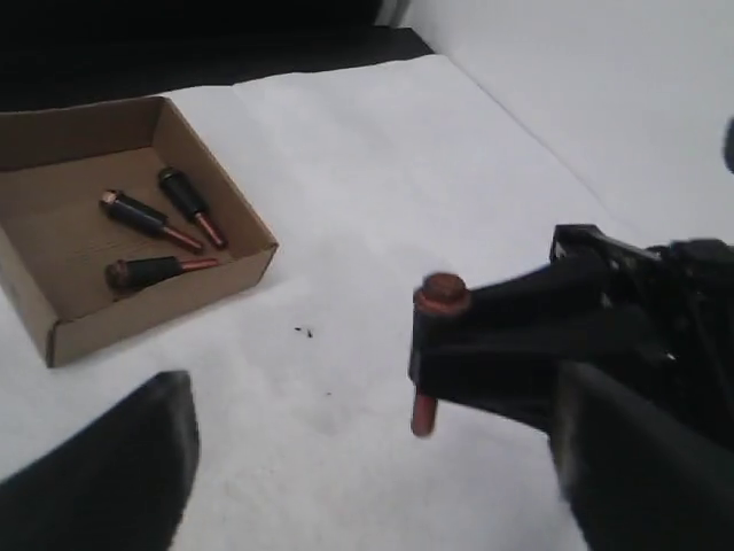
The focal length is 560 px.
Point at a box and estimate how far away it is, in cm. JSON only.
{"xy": [62, 155], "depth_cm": 41.2}
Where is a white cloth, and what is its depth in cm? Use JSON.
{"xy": [388, 175], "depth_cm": 56.7}
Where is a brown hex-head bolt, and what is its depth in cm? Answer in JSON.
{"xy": [120, 207], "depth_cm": 39.7}
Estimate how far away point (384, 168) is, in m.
0.57
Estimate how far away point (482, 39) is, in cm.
74.0
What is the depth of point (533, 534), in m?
0.39
